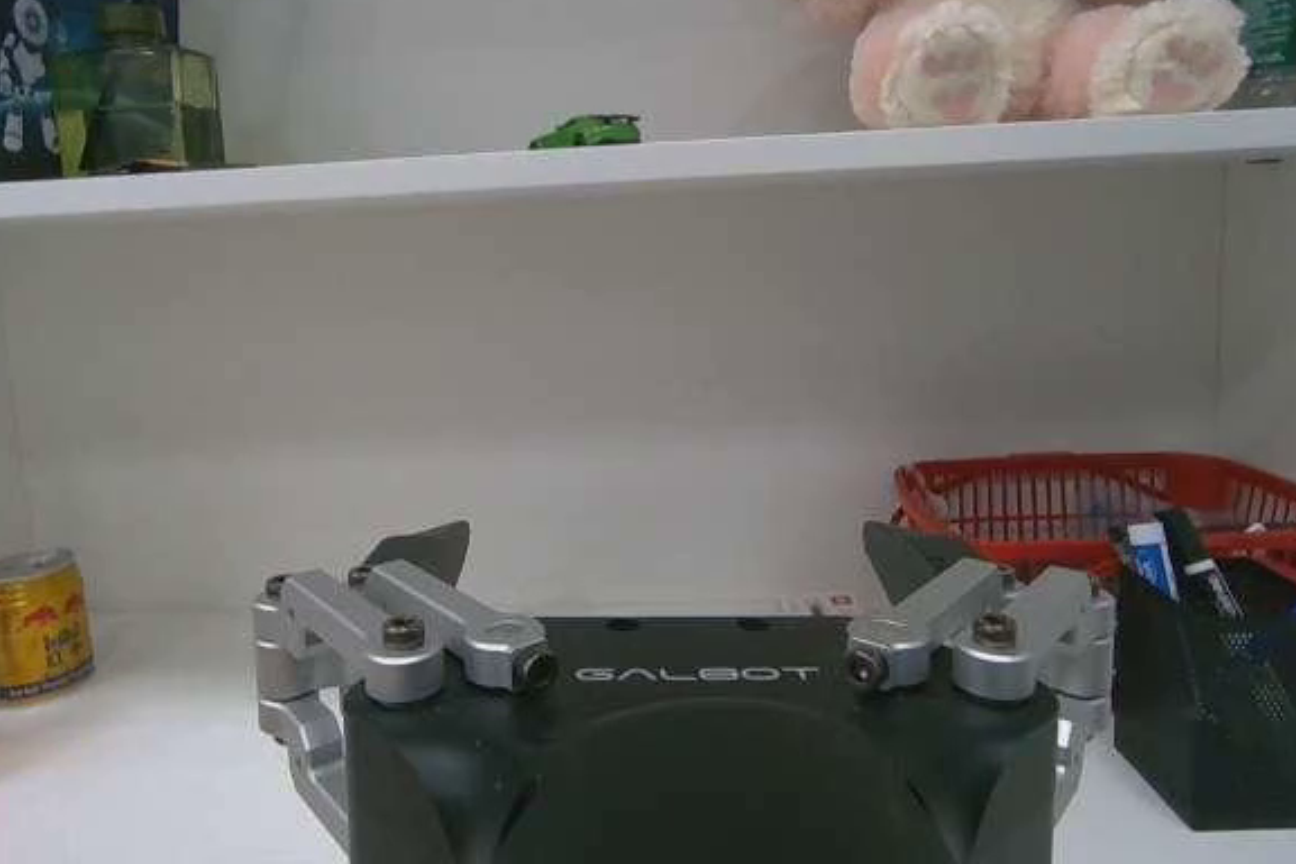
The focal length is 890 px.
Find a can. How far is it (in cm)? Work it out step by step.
Location: (34, 620)
Edge pixels: (21, 555), (42, 695)
Span in pixels = √((42 - 21)² + (695 - 555)²) = 142 px
Physical span ≈ 9.6 cm
Distance = focal length × physical span / span in pixels = 890 × 9.6 / 142 = 60.2 cm
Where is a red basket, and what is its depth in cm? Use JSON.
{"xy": [1115, 490], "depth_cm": 65.7}
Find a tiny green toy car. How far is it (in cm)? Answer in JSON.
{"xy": [587, 129], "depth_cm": 49.3}
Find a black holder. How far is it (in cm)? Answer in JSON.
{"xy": [1227, 696], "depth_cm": 41.6}
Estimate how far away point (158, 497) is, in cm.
72.9
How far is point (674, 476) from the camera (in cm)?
69.4
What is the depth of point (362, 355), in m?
0.700
